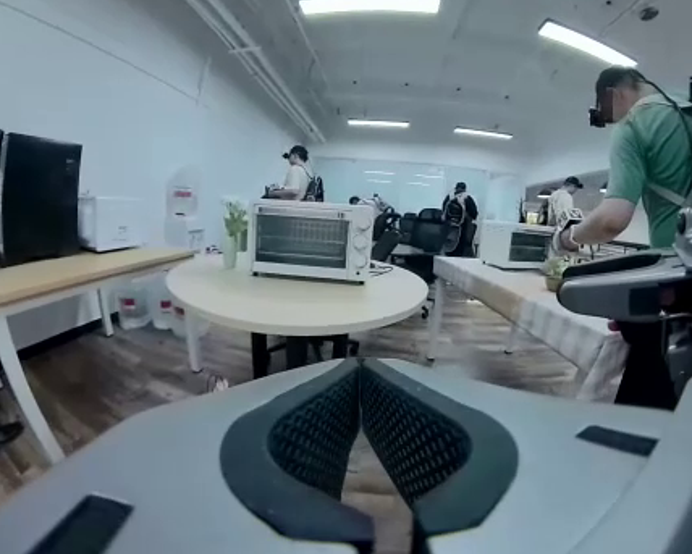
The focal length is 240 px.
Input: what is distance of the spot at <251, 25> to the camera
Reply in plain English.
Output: Seen from the camera, the spot at <251, 25> lies at a depth of 7.4 ft.
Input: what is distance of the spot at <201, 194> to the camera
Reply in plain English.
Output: Seen from the camera, the spot at <201, 194> lies at a depth of 9.0 ft.
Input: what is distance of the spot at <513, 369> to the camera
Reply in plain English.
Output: Seen from the camera, the spot at <513, 369> lies at a depth of 5.8 ft.
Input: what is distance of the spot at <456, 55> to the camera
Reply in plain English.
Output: Seen from the camera, the spot at <456, 55> lies at a depth of 10.3 ft.
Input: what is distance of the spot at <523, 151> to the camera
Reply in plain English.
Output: Seen from the camera, the spot at <523, 151> lies at a depth of 17.1 ft.
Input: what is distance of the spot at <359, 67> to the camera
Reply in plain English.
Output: Seen from the camera, the spot at <359, 67> lies at a depth of 12.9 ft.
